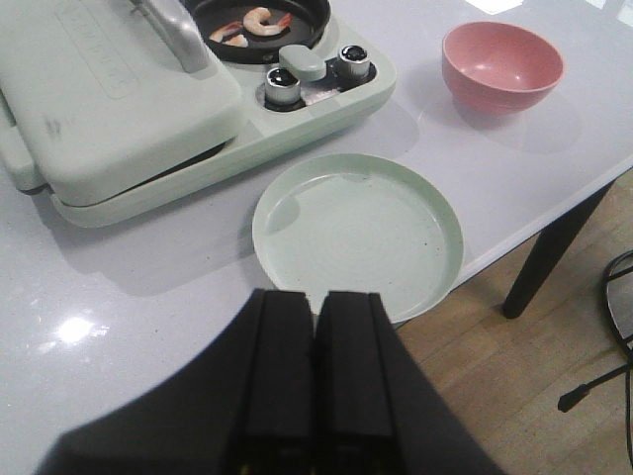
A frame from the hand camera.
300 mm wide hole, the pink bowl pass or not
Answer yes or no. Yes.
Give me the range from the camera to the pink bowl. 585 mm.
